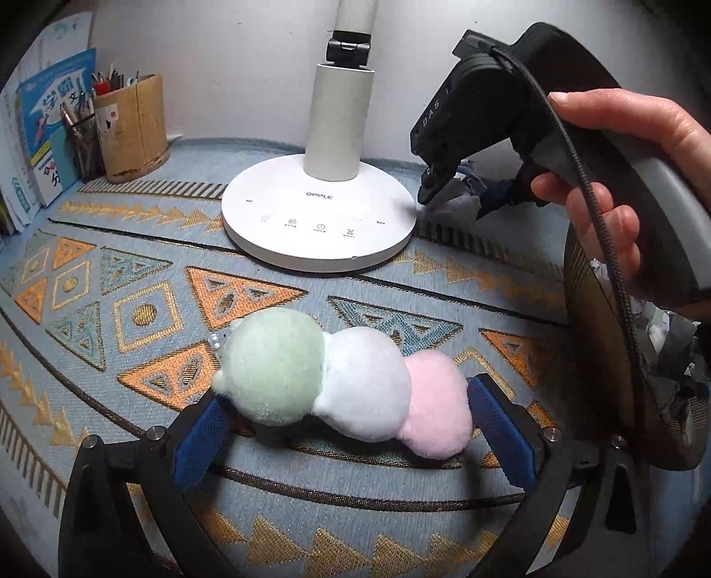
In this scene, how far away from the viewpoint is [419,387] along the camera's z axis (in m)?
0.105

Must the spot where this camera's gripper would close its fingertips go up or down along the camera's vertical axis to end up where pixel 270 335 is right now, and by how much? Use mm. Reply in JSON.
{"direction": "up", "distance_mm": 22}

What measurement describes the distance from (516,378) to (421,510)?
10.1 cm

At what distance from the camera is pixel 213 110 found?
23.9cm

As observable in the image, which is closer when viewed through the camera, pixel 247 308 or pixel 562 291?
pixel 247 308

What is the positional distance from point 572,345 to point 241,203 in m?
0.286

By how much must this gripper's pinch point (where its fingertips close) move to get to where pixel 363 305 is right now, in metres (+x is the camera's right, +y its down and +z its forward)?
(0.007, -0.030, 0.033)

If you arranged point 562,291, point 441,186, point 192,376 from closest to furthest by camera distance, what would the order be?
point 192,376 < point 441,186 < point 562,291

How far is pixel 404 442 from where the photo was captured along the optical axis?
0.101 m

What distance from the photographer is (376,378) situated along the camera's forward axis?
96 mm

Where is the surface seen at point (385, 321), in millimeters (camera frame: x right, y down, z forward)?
(19, 14, 159)

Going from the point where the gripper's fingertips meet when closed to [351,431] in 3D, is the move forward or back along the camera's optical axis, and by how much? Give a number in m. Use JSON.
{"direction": "back", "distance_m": 0.037}

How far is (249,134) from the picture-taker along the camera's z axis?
0.868 ft

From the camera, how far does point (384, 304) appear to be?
166mm

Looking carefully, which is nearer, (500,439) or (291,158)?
(500,439)

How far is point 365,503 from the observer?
95mm

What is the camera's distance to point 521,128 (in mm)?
101

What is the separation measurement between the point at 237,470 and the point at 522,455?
0.365 ft

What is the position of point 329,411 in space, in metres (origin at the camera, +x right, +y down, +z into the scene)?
(-0.008, 0.041, 0.092)

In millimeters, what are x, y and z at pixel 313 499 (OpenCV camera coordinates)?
(-17, 87, 93)

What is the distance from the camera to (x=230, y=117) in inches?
9.72

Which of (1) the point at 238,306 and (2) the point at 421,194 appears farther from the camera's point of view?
(2) the point at 421,194

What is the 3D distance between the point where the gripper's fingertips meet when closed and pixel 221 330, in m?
0.074

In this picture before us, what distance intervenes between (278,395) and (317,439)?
0.044m

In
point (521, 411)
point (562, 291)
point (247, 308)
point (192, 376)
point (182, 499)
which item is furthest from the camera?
point (562, 291)

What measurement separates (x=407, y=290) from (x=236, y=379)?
0.125 meters

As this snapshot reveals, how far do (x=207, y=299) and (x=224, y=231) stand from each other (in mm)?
64
